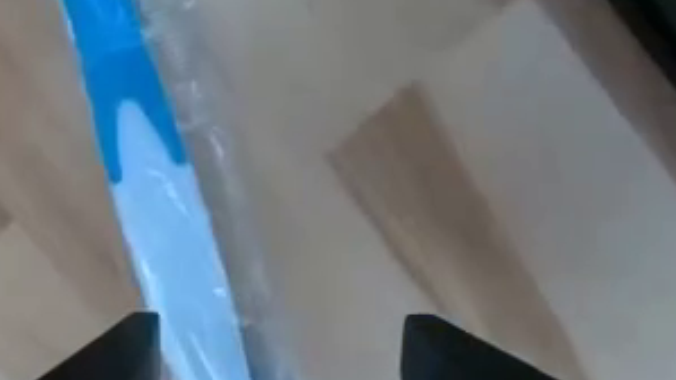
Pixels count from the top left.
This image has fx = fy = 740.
**Question:** What is the Euclidean distance between pixel (462,166) and pixel (141,197)?
[1] 5cm
[2] 9cm
**Answer:** [1]

**Question:** Depth reading at the blue-and-white toothbrush at (134,148)?
[1] 4cm
[2] 6cm
[3] 11cm
[4] 8cm
**Answer:** [3]

**Question:** Based on this photo, what's the distance between pixel (218,231) and the blue-and-white toothbrush at (134,148)?
[1] 2cm
[2] 3cm
**Answer:** [1]

**Question:** Could you tell me how far apart pixel (243,374) and pixel (654,227) really are?
[1] 7cm
[2] 11cm
**Answer:** [1]

**Question:** Distance of pixel (462,166) from the lens?
[1] 3cm
[2] 12cm
[3] 6cm
**Answer:** [2]

**Question:** Let me check the distance from pixel (555,365) to pixel (356,44).
[1] 3cm
[2] 6cm
[3] 1cm
**Answer:** [2]

**Question:** What's the camera depth reading for pixel (555,365)?
[1] 13cm
[2] 7cm
[3] 46cm
[4] 24cm
**Answer:** [1]

